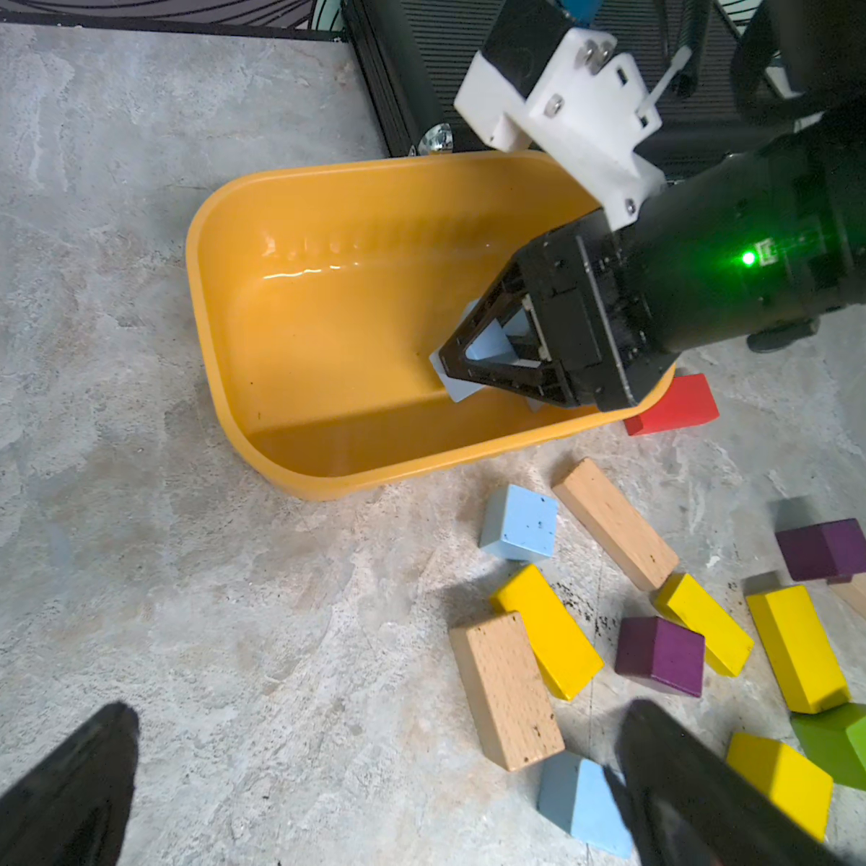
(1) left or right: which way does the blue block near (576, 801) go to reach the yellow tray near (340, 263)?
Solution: left
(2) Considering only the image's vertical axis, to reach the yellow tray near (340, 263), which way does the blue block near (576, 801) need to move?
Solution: up
